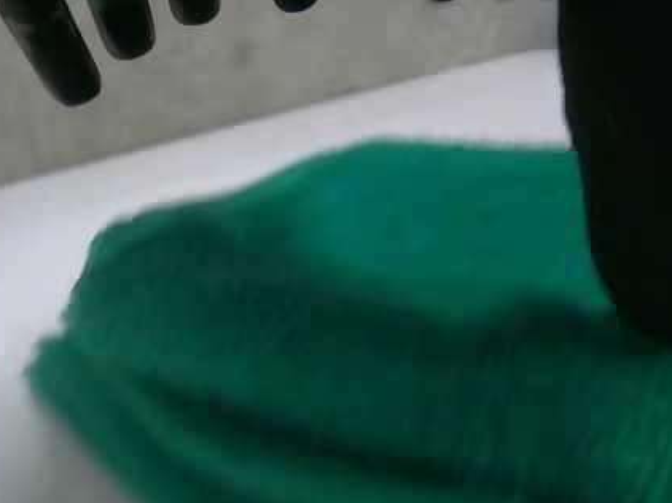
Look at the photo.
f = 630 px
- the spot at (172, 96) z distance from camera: 609 millimetres
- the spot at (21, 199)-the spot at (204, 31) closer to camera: the spot at (21, 199)
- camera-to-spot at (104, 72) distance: 567 millimetres
